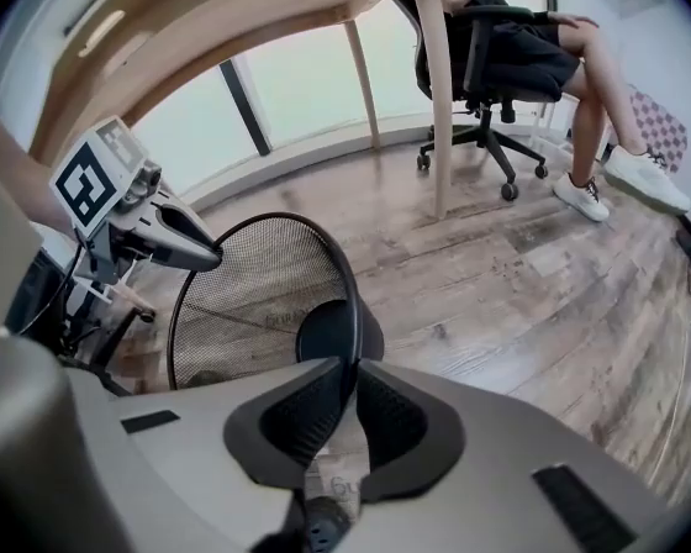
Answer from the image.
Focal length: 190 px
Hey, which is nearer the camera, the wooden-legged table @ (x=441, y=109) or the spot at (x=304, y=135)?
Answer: I'd say the wooden-legged table @ (x=441, y=109).
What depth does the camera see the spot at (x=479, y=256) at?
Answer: Maybe 44.9 cm.
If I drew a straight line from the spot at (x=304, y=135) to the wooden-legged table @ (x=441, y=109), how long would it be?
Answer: I'd say 109.4 cm.
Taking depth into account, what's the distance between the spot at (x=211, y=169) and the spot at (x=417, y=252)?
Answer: 147.3 cm or so.
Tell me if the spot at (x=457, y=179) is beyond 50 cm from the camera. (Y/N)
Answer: Y
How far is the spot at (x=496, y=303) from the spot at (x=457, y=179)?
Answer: Around 55.4 cm.
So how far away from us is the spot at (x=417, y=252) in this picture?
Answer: It's roughly 50.0 cm from the lens.
